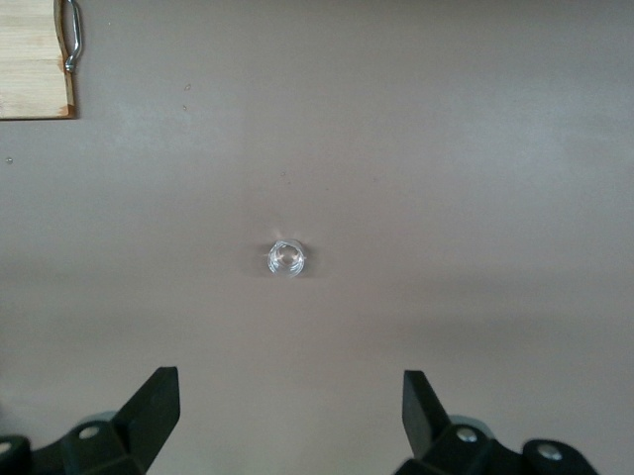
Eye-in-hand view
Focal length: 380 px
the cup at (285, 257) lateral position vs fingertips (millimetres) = 35 to the left
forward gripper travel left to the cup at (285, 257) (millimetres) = 408
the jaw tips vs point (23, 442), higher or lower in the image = higher
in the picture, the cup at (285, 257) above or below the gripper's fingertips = above
